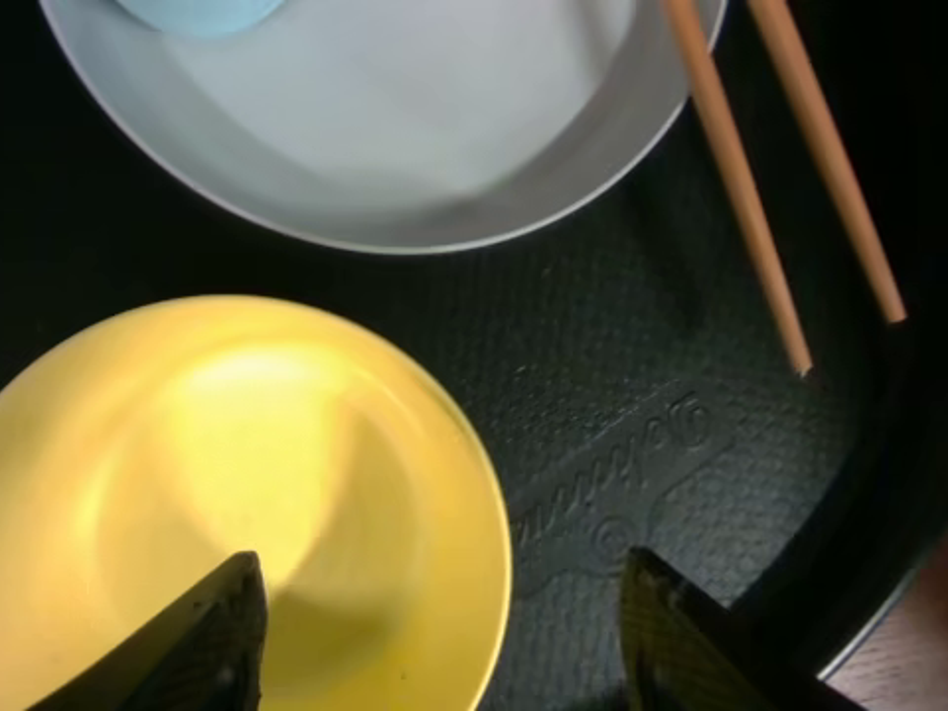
fingertip line-up move for the round black tray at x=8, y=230 - left: 12.0 cm and up: 2.7 cm
the round black tray offset from the jaw tips along pointing direction - 10.0 cm
